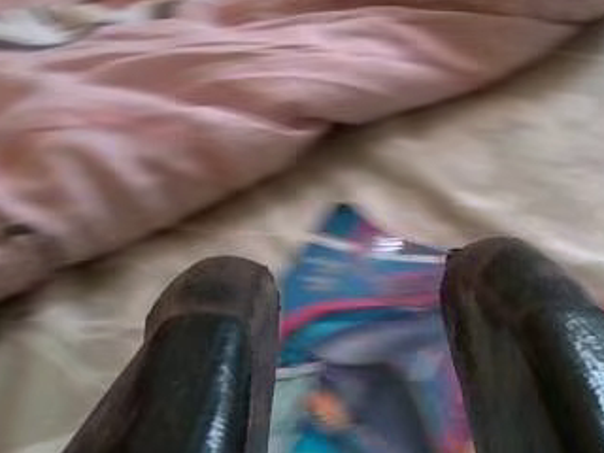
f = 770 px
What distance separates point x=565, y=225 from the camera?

Around 36.7 centimetres.

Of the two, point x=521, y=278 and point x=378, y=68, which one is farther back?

Point x=378, y=68.

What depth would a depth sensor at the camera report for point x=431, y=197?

Around 38.6 centimetres.

